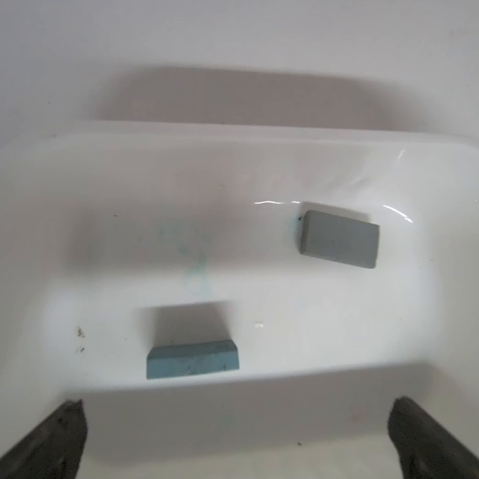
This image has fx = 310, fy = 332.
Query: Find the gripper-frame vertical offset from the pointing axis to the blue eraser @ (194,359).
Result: Down: 2.6 cm.
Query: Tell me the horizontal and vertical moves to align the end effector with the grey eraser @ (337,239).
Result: Right: 6.0 cm / up: 0.7 cm.
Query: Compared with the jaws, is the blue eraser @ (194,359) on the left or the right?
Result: Left.
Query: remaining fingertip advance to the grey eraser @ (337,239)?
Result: 9.7 cm.
